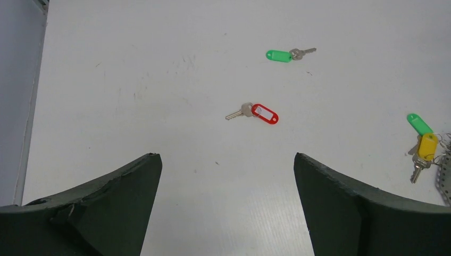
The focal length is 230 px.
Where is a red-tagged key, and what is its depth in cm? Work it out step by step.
Position in the image: (264, 113)
Edges: (252, 106), (277, 121)
Size in pixels = sqrt((277 - 252)**2 + (121 - 106)**2) = 29 px
Actual size ~ 4.9 cm
Depth = focal length * actual size / size in pixels = 230 * 4.9 / 29 = 38.9 cm
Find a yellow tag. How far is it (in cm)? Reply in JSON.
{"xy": [429, 141], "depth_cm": 36.8}
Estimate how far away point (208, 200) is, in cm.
34.4
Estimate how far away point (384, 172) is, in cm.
35.7
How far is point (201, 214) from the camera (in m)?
0.337
